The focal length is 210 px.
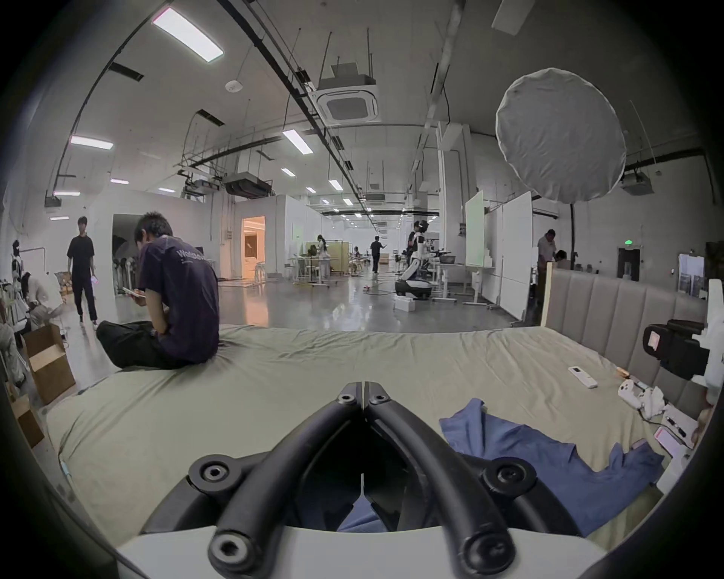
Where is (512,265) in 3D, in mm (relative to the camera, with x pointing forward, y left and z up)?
(2761, -2290, 377)

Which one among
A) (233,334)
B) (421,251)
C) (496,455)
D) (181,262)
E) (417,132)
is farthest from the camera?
(417,132)

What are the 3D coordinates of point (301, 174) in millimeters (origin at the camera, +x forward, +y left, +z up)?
(6962, 2243, 4255)

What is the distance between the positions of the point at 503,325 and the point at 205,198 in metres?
9.074

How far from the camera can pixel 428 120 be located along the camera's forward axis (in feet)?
12.793

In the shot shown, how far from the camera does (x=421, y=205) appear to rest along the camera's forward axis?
685.5 centimetres

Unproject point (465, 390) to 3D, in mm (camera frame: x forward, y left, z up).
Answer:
(546, -305, -295)

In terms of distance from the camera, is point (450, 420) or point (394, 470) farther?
point (450, 420)

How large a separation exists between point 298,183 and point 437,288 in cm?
615.6

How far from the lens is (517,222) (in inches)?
97.98

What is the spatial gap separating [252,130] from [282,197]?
2695mm

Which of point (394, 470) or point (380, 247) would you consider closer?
point (394, 470)

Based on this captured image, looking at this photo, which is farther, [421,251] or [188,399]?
[421,251]

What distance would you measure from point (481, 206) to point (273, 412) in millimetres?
4371

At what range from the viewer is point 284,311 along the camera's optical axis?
10.911 feet

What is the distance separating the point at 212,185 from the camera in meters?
5.579

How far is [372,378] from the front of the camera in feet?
2.118

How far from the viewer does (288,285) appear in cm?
572.3

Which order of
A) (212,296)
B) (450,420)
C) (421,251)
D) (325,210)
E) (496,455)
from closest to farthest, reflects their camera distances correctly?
(496,455)
(450,420)
(212,296)
(421,251)
(325,210)

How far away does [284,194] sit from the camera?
6.653 m

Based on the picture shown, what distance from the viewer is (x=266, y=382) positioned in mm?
587

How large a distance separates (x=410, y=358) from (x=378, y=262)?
6.262 meters

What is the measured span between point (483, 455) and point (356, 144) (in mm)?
7827
